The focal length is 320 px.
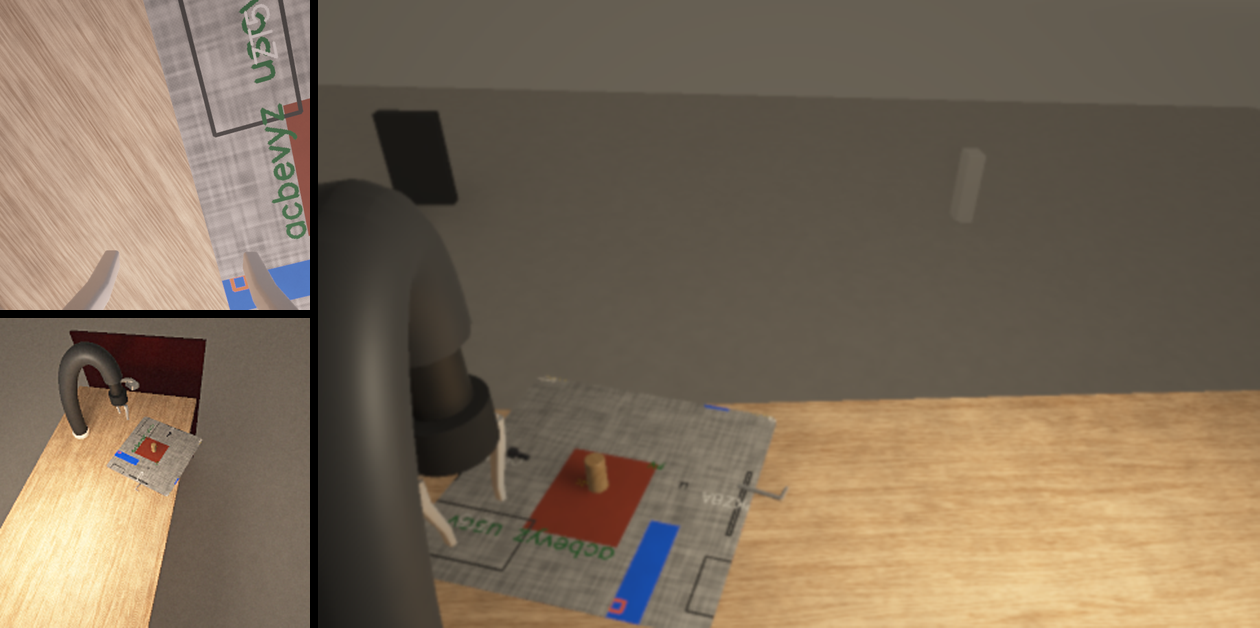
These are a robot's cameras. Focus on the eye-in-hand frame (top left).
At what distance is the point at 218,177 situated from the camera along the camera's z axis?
267mm

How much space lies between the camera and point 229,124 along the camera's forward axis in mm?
256

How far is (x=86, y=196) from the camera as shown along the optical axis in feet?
0.916

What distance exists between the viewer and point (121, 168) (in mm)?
271

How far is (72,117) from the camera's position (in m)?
0.263

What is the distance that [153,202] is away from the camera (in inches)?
10.89

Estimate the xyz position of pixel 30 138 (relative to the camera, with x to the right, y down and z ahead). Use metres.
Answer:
(-0.102, -0.013, 0.269)

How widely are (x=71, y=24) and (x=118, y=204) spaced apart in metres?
0.148

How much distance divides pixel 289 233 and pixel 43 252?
21.9cm

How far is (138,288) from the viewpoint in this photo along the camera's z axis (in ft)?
0.979

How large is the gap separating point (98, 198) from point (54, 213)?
4.1 centimetres

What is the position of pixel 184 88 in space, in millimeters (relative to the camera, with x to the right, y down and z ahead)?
(23, -52, 251)

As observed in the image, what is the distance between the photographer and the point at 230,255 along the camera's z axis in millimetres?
284

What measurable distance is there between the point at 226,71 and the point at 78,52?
4.54 inches

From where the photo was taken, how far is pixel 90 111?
26.1 centimetres

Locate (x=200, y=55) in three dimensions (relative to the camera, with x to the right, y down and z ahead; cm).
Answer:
(3.5, -7.6, 24.5)

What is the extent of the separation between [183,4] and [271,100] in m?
0.099
